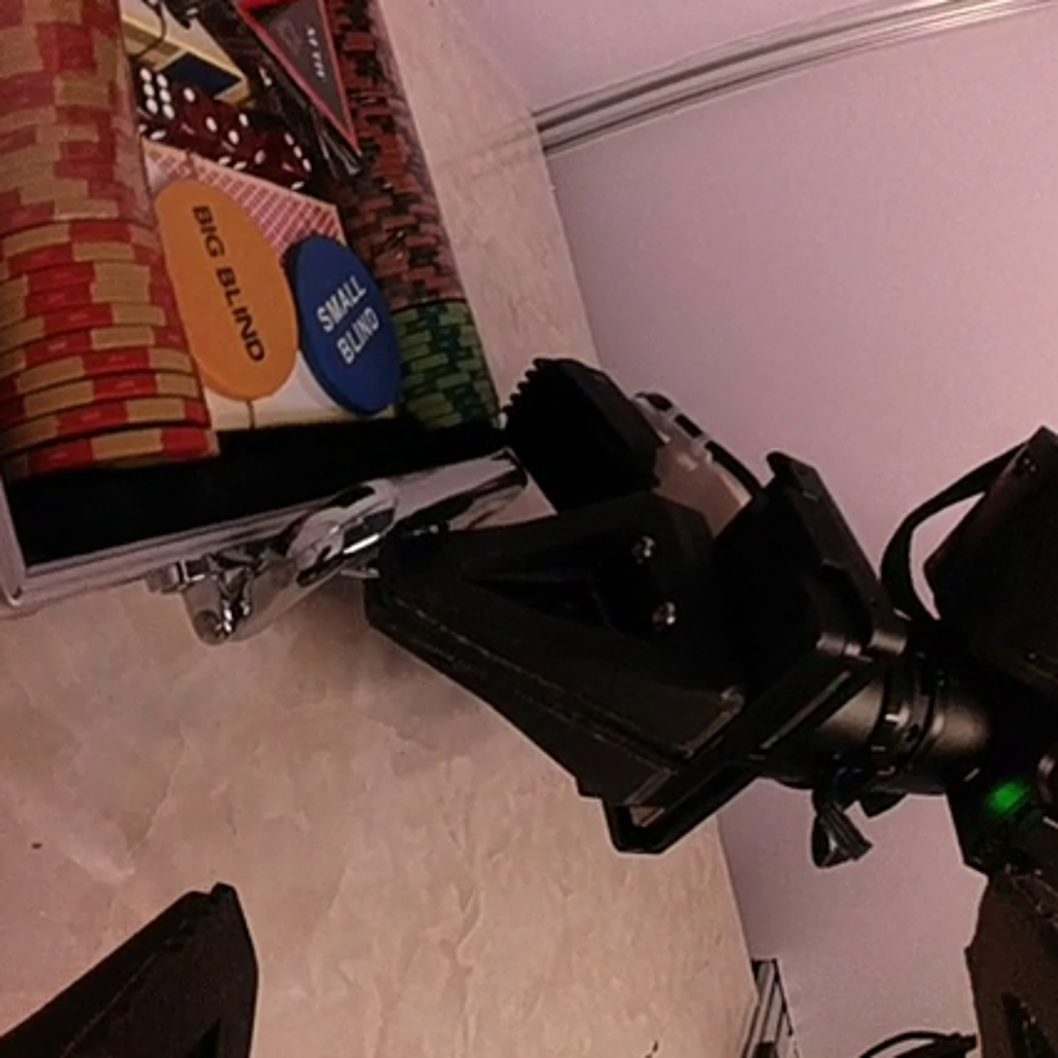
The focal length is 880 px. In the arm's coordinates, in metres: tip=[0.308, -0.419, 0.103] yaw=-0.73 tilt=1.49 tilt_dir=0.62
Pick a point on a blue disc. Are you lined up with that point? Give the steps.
Blue disc: pixel (342, 322)
Spot straight below the gripper: (86, 977)
Offset right in the image ≈ -0.028 m (measured parallel to the ground, though from here the point appears right of the landing spot)
Offset up in the image ≈ 0.144 m
Image right, in the arm's axes = (cos(yaw), sin(yaw)) = (cos(-0.73), sin(-0.73)) = (0.745, -0.667)
Image up, in the arm's axes = (-sin(yaw), cos(yaw)) = (0.667, 0.745)
Move = offset right × image right + offset up × image up = -0.028 × (0.745, -0.667) + 0.144 × (0.667, 0.745) = (0.075, 0.126) m
Target = tip + move = (0.308, -0.419) + (0.075, 0.126) = (0.383, -0.293) m
Length of the move = √(0.075² + 0.126²) = 0.147 m
Lined up (within 0.02 m)? 0.147 ≥ 0.02, so no
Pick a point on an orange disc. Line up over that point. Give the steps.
Orange disc: pixel (230, 292)
Spot straight below the gripper: (86, 977)
Offset right in the image ≈ -0.054 m (measured parallel to the ground, though from here the point appears right of the landing spot)
Offset up in the image ≈ 0.117 m
Image right, in the arm's axes = (cos(yaw), sin(yaw)) = (cos(-0.73), sin(-0.73)) = (0.745, -0.667)
Image up, in the arm's axes = (-sin(yaw), cos(yaw)) = (0.667, 0.745)
Move = offset right × image right + offset up × image up = -0.054 × (0.745, -0.667) + 0.117 × (0.667, 0.745) = (0.038, 0.123) m
Target = tip + move = (0.308, -0.419) + (0.038, 0.123) = (0.346, -0.296) m
Length of the move = √(0.038² + 0.123²) = 0.129 m
Lined up already (within 0.02 m)? 0.129 ≥ 0.02, so no
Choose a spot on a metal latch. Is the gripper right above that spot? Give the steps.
Metal latch: pixel (260, 571)
Spot straight below the gripper: (86, 977)
Offset right in the image ≈ -0.018 m (measured parallel to the ground, though from here the point appears right of the landing spot)
Offset up in the image ≈ 0.070 m
Image right, in the arm's axes = (cos(yaw), sin(yaw)) = (cos(-0.73), sin(-0.73)) = (0.745, -0.667)
Image up, in the arm's axes = (-sin(yaw), cos(yaw)) = (0.667, 0.745)
Move = offset right × image right + offset up × image up = -0.018 × (0.745, -0.667) + 0.070 × (0.667, 0.745) = (0.033, 0.064) m
Target = tip + move = (0.308, -0.419) + (0.033, 0.064) = (0.341, -0.355) m
Length of the move = √(0.033² + 0.064²) = 0.072 m
Lined up (within 0.02 m)? 0.072 ≥ 0.02, so no
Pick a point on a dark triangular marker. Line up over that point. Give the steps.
Dark triangular marker: pixel (297, 33)
Spot straight below the gripper: (86, 977)
Offset right in the image ≈ -0.092 m (measured parallel to the ground, though from here the point appears right of the landing spot)
Offset up in the image ≈ 0.199 m
Image right, in the arm's axes = (cos(yaw), sin(yaw)) = (cos(-0.73), sin(-0.73)) = (0.745, -0.667)
Image up, in the arm's axes = (-sin(yaw), cos(yaw)) = (0.667, 0.745)
Move = offset right × image right + offset up × image up = -0.092 × (0.745, -0.667) + 0.199 × (0.667, 0.745) = (0.064, 0.210) m
Target = tip + move = (0.308, -0.419) + (0.064, 0.210) = (0.372, -0.209) m
Length of the move = √(0.064² + 0.210²) = 0.220 m
Lined up already (within 0.02 m)? 0.220 ≥ 0.02, so no
